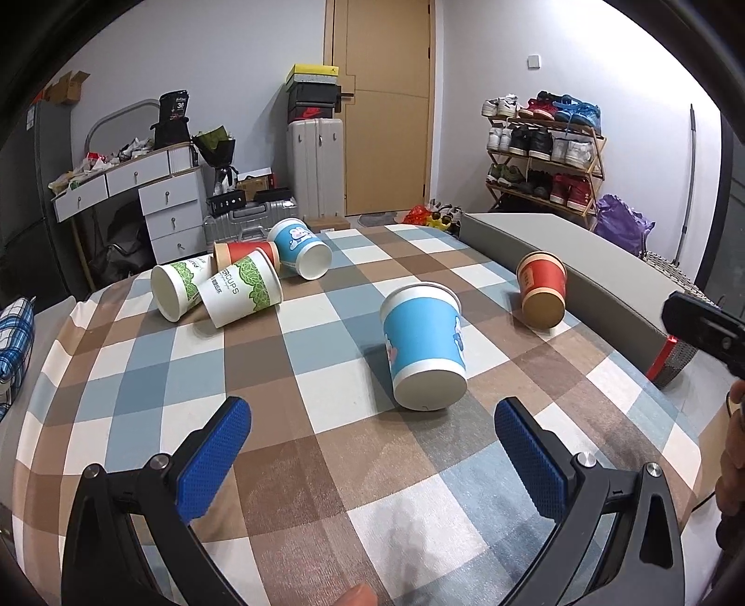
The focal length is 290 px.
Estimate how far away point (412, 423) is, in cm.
20.2
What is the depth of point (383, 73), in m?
1.573
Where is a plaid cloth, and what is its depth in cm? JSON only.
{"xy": [342, 489], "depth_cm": 15.9}
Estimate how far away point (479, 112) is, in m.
1.572
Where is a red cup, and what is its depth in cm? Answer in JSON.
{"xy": [541, 274], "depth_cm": 29.3}
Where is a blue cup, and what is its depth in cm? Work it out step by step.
Pixel: (420, 316)
Endpoints: (415, 283), (437, 409)
Apparent size = √((437 − 415)² + (409 − 283)²) = 128 px
True size ≈ 10.1 cm
Depth = focal length × true size ÷ apparent size = 290 × 10.1 ÷ 128 = 22.9 cm
